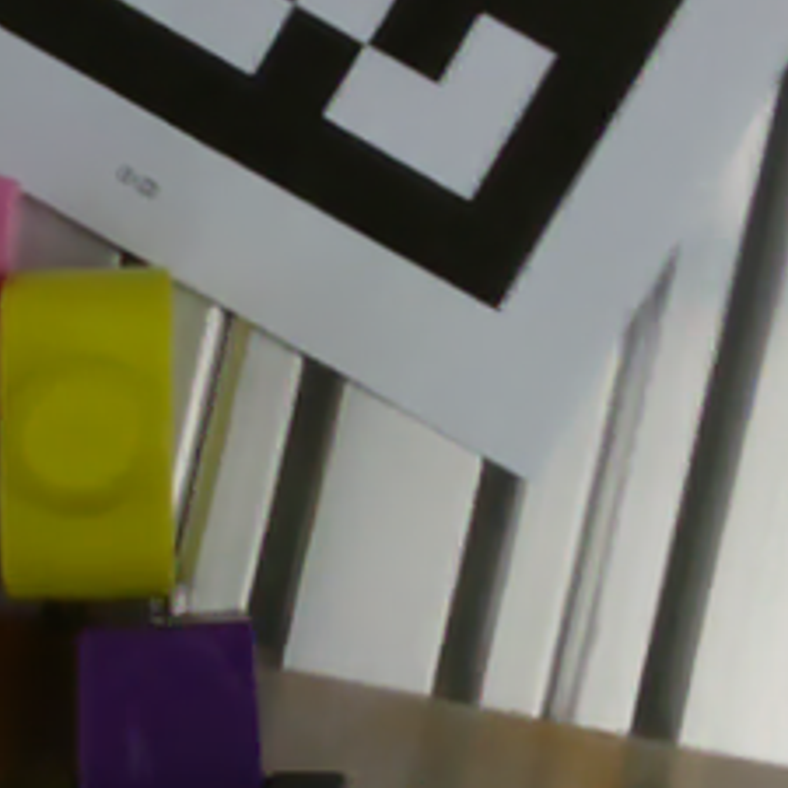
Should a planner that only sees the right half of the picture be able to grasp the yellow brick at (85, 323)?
no
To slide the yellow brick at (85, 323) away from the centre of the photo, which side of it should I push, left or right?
right
